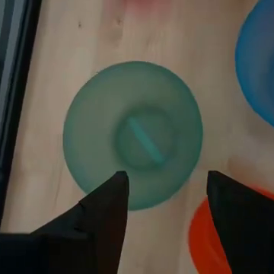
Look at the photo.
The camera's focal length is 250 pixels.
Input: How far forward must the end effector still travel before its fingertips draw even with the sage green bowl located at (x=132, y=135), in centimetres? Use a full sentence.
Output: Along the tool axis, the sage green bowl located at (x=132, y=135) sits beyond the tool tip by 22.9 cm.
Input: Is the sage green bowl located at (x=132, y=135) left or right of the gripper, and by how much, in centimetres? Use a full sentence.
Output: The lateral move that lines the hand up with the sage green bowl located at (x=132, y=135) is 3.3 cm left.
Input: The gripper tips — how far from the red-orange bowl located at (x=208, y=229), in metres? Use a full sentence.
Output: The distance separating the red-orange bowl located at (x=208, y=229) from the fingertips is 0.214 m.
